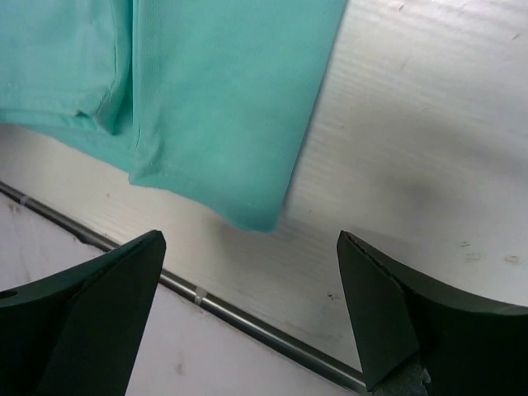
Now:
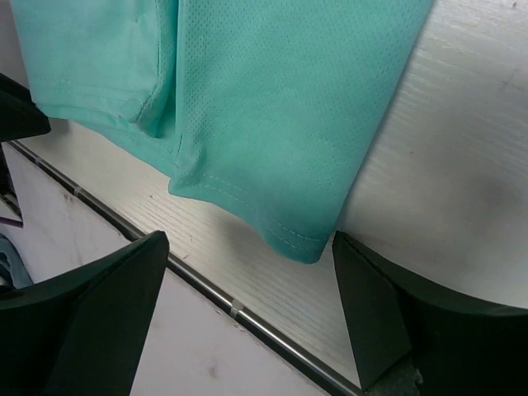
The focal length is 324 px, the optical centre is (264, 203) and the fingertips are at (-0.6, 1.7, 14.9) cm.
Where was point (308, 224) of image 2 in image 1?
[262, 197]
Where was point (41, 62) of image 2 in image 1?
out of view
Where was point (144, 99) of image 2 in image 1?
[103, 93]
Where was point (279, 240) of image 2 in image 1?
[238, 215]
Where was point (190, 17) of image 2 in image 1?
[145, 18]
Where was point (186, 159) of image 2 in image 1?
[145, 150]
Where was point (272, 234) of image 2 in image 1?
[231, 211]
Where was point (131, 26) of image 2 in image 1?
[85, 29]
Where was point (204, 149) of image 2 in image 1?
[162, 140]
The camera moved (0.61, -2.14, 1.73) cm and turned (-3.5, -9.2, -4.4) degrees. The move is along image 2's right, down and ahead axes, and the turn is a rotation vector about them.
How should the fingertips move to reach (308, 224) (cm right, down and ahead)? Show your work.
In image 1: (262, 197)
Lens distortion: small
Without the rotation = (262, 197) rotated by (3.5, 9.2, 4.4) degrees = (316, 179)
Shift in y = 179 − 224 = -45 px
Pixels from centre = 179 − 203 = -24 px
Depth = (focal length × move down − pixels from centre × move ahead) / shift = (324 × (-2.14) − (-24) × 1.73) / (-45) = (-693.36 − (-41.52)) / (-45) = -651.84 / (-45) = 14.5 cm
Right of the camera = (x − centre x) × depth / focal length = (308 − 264) × 14.5 / 324 = 2.0 cm
Down from the camera = (y − centre y) × depth / focal length = (224 − 203) × 14.5 / 324 = 0.9 cm
Offset = (right, down, depth) − fingertips = (2.0, 0.9, 14.5) − (-0.6, 1.7, 14.9) = (2.6, -0.8, -0.4) cm
Between the fingers? maybe
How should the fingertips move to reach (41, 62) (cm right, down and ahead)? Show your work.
In image 1: out of view, so can't triangulate
Estimated depth ≈ 20.3 cm
Right of the camera ≈ -14.2 cm
Down from the camera ≈ -8.9 cm
Offset = (right, down, depth) − fingertips = (-14.2, -8.9, 20.3) − (-0.6, 1.7, 14.9) = (-13.6, -10.6, 5.4) cm
Between the fingers? no
